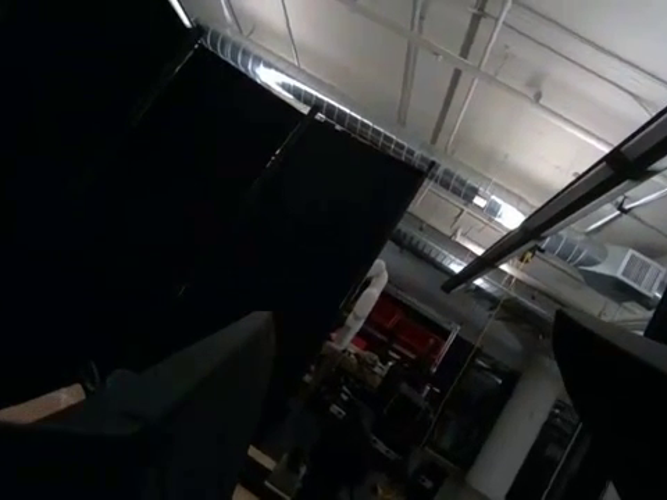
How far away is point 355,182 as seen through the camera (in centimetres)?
155.1

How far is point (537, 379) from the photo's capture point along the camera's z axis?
3836 millimetres

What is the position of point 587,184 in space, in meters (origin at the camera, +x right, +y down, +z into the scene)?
(1.225, -0.320, 2.064)

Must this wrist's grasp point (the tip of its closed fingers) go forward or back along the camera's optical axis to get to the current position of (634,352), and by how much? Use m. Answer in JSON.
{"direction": "back", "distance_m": 0.032}

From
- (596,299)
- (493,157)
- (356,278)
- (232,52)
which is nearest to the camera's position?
(356,278)

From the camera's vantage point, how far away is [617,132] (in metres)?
2.25

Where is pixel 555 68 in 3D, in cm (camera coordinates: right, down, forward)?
(111.2, -91.1, 215.9)

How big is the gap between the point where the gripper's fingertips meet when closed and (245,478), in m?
0.74

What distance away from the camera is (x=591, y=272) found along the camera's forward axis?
337.3cm

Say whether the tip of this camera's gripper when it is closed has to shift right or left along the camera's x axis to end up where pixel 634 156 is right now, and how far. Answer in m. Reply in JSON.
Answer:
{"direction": "right", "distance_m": 1.163}

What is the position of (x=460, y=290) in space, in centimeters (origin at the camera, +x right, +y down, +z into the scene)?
(121.7, 39.0, 420.1)

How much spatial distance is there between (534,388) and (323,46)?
3275mm

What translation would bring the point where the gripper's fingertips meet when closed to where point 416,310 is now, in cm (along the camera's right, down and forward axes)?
(76.6, 55.0, 409.0)

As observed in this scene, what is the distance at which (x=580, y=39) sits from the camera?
194.3 centimetres

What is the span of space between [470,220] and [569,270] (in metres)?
0.98

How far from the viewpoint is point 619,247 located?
3.33 meters

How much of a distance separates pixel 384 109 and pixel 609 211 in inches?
73.56

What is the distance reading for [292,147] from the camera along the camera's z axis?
1575 millimetres

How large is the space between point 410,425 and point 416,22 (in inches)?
93.33

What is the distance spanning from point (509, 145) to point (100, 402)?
3141 millimetres

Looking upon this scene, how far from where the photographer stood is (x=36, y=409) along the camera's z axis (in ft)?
1.80

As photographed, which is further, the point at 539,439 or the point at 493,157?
the point at 539,439

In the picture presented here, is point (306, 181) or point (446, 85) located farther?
point (446, 85)

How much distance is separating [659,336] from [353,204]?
1006 millimetres

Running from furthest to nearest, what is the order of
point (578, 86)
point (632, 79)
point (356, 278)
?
point (578, 86), point (632, 79), point (356, 278)

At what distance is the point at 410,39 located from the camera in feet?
8.29

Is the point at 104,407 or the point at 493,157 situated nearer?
the point at 104,407
